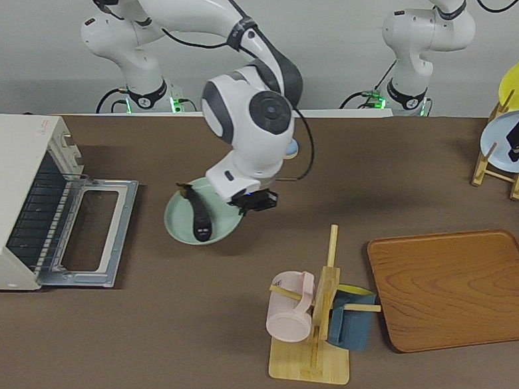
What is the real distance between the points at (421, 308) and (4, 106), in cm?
203.1
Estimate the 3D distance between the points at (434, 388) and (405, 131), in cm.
70.4
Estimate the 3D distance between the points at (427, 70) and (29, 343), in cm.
123.2
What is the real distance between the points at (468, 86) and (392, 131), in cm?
99.7
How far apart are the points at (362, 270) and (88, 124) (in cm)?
89.1
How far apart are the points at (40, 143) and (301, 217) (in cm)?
62.3
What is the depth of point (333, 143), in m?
1.19
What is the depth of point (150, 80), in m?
1.23
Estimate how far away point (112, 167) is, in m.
1.12
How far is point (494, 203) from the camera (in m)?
1.07
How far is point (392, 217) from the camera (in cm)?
104.4
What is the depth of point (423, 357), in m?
0.84
